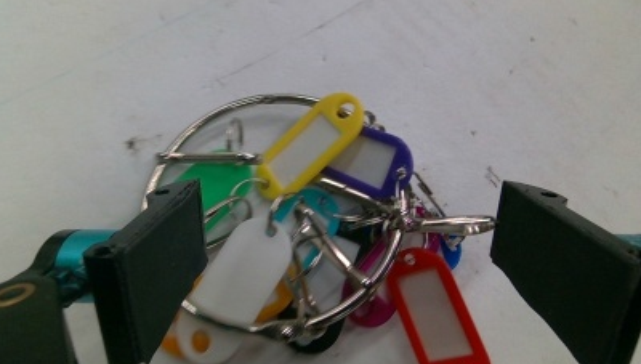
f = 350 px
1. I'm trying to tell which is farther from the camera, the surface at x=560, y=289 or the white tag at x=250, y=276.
The white tag at x=250, y=276, by depth.
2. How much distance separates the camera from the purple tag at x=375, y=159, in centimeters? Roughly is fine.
Roughly 12 cm.
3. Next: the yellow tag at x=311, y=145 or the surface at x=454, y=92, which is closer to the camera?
The yellow tag at x=311, y=145, I think.
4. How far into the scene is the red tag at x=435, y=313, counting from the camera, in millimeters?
The camera is 112 mm from the red tag at x=435, y=313.
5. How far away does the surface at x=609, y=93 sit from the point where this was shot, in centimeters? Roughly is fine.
18 cm from the camera.
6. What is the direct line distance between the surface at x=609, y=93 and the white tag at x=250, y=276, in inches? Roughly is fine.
approx 8 in
